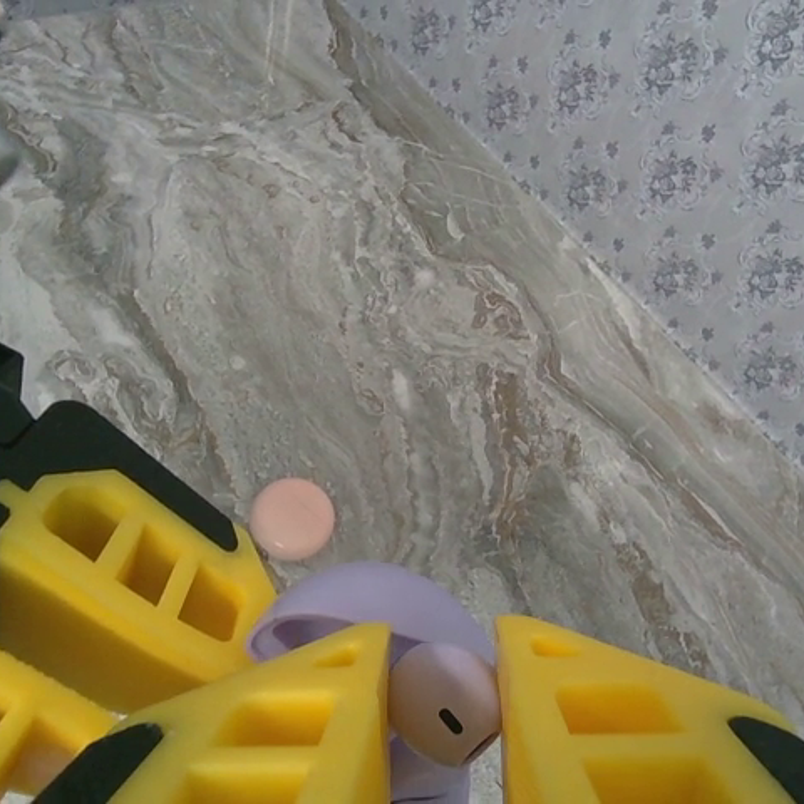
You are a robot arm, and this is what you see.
With x increasing rightward in the image, would sorting the list [the earbud @ (443, 687), the pink disc] by ascending x leave it unchanged?
(A) yes (B) no

(B) no

In a depth map from this camera where larger values mean farther, would the pink disc have a larger value than the earbud @ (443, 687)?
(A) no (B) yes

(B) yes

Taking horizontal pixel position as a number rising toward the right, does the pink disc score higher than the earbud @ (443, 687)?
(A) no (B) yes

(A) no

Suppose the earbud @ (443, 687) were placed in the pink disc's spot. Would it appear larger in the camera image than it does now?
(A) no (B) yes

(A) no

